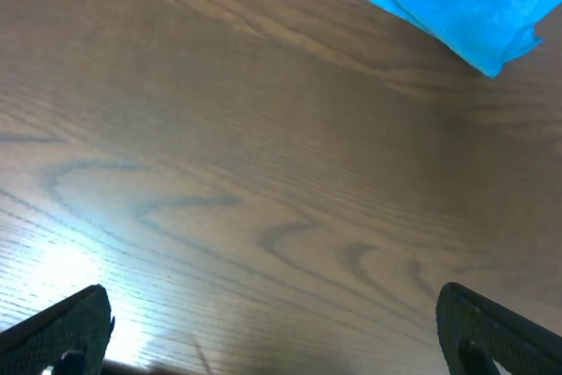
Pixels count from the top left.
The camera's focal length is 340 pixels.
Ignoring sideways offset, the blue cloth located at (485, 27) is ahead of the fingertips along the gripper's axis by thirty-three centimetres.
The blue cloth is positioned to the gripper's right.
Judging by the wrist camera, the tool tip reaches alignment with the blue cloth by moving up.
